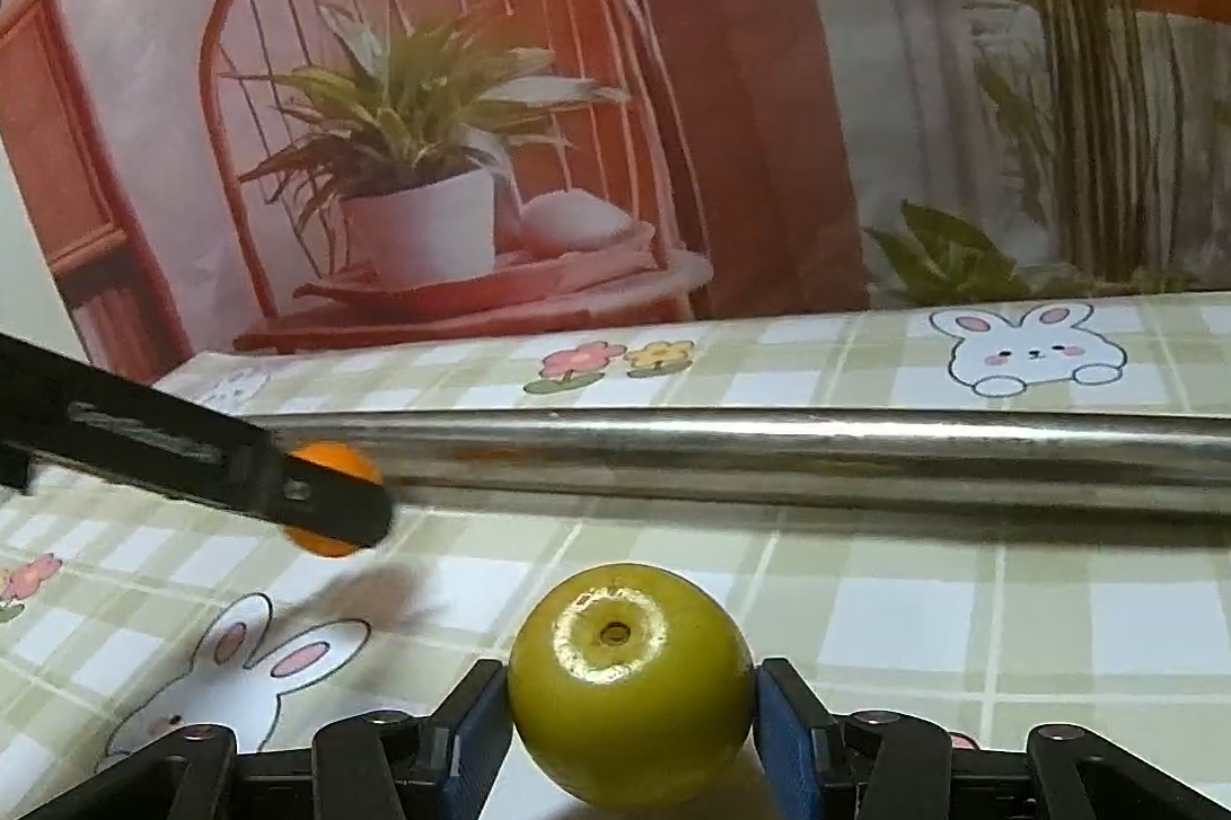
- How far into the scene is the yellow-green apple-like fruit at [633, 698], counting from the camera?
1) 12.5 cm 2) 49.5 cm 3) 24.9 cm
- 1
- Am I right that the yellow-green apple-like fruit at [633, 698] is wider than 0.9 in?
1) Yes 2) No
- 1
